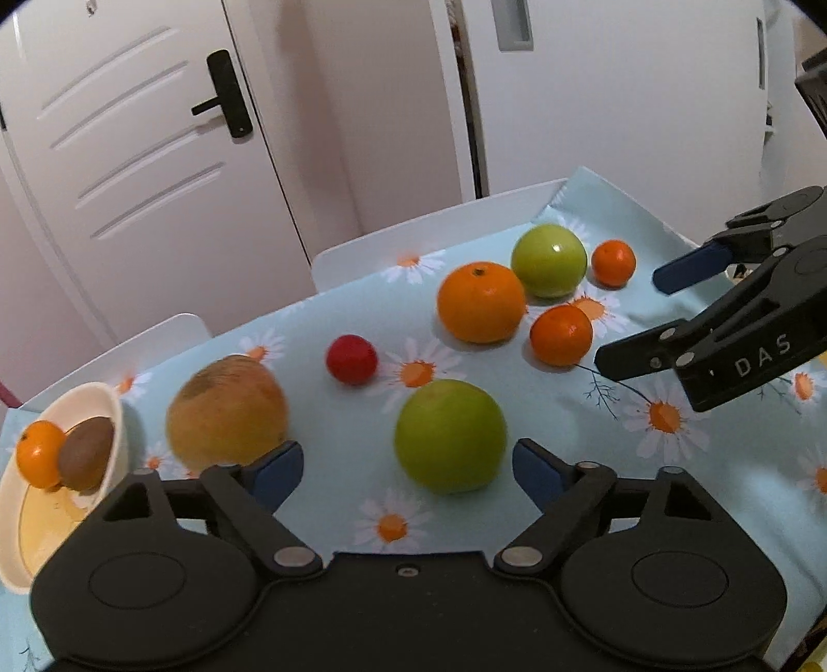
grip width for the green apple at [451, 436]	5 centimetres.
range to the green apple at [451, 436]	16 centimetres.
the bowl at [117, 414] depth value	22 centimetres.
